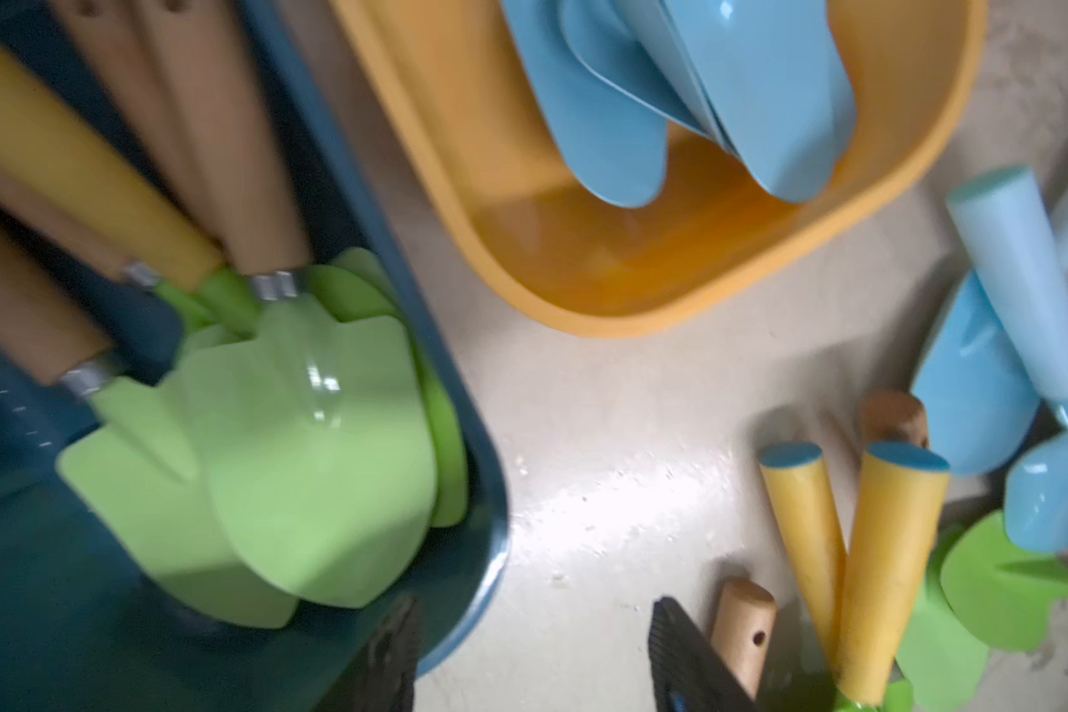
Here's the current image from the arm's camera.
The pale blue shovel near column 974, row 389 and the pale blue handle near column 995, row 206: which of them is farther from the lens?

the pale blue shovel

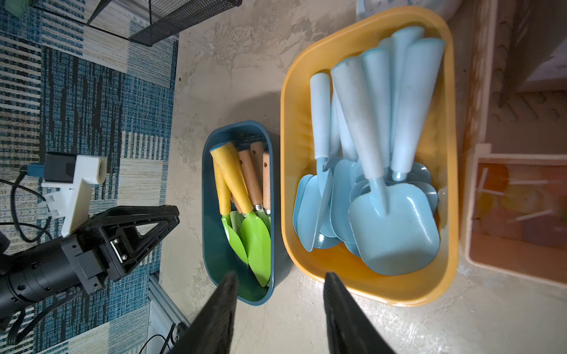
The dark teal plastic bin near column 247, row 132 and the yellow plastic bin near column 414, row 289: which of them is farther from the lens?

the dark teal plastic bin

